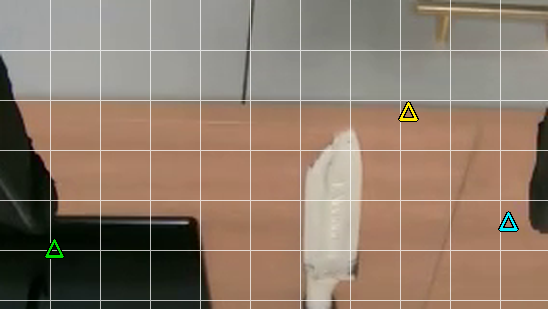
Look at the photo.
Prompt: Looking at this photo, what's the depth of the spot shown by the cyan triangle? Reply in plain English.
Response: Looks like 18 inches.

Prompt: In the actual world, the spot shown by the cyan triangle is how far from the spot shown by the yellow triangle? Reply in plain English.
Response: 5 inches

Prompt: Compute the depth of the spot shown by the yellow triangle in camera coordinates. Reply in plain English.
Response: 16 inches.

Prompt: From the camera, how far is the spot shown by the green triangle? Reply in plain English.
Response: Depth: 20 inches.

